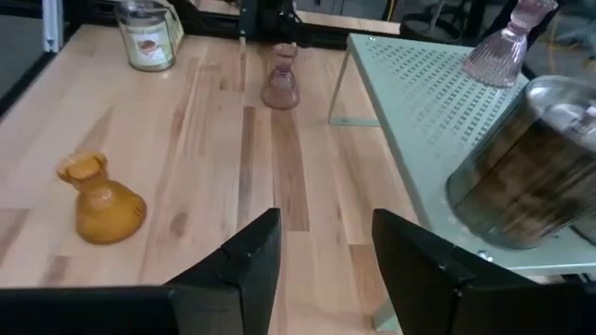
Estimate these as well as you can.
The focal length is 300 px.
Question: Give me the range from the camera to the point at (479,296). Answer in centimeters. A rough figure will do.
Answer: About 5 cm

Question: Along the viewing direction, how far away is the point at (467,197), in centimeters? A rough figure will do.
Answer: About 21 cm

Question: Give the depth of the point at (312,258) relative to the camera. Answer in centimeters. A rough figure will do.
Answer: About 35 cm

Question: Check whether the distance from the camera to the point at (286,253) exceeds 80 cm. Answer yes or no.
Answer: No

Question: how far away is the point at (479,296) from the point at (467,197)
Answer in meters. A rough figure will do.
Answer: About 0.18 m

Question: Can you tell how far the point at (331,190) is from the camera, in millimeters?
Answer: About 418 mm

